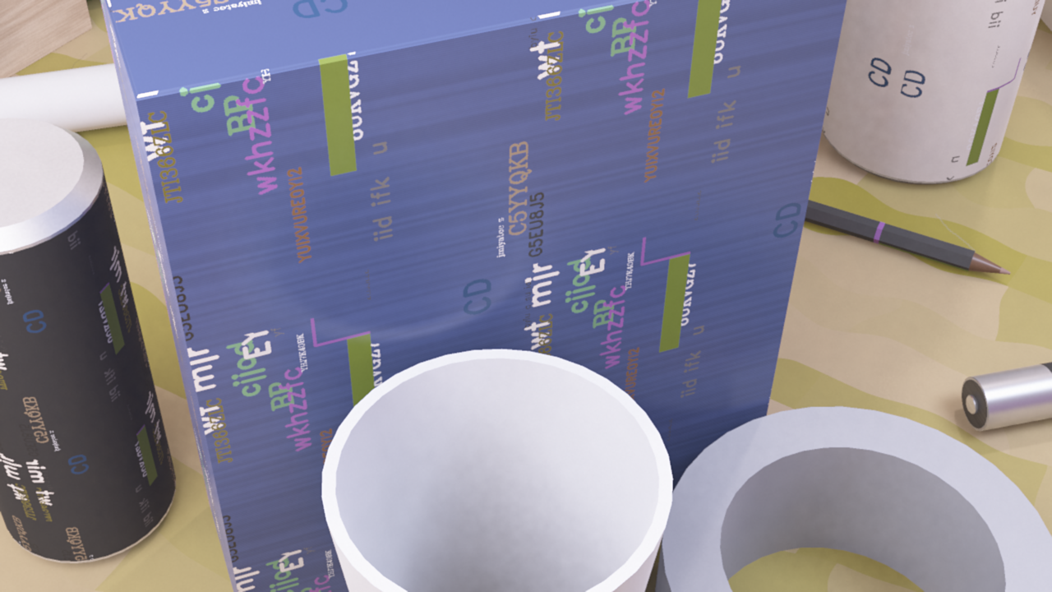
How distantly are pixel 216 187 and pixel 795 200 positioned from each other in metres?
0.150

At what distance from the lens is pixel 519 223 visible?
1.144ft

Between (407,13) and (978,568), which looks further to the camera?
(978,568)

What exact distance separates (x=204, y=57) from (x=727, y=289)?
0.519 feet

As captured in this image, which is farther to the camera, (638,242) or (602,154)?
(638,242)

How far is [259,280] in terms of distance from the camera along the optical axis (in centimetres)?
33.1

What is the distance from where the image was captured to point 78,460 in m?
0.415

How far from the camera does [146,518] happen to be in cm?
44.8

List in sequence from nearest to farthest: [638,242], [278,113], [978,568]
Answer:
[278,113]
[638,242]
[978,568]

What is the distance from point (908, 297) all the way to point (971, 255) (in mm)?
29

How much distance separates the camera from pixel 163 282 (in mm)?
381

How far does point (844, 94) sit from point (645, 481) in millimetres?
275

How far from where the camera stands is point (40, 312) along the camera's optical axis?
14.77 inches

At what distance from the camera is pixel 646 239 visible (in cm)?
36.8

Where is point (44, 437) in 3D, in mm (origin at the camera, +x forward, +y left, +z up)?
(405, 132, -39)

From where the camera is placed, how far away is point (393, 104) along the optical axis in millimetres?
312

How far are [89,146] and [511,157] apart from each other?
12.3 cm

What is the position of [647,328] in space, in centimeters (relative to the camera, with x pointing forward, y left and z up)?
(39.1, -3.2, -0.9)

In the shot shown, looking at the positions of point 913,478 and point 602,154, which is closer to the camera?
point 602,154

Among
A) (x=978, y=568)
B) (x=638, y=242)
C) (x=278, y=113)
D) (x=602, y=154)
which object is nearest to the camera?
(x=278, y=113)

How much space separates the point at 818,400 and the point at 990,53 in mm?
147

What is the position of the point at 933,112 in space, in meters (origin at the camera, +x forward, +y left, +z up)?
(0.556, -0.153, 0.069)

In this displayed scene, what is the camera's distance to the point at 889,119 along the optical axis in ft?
1.854
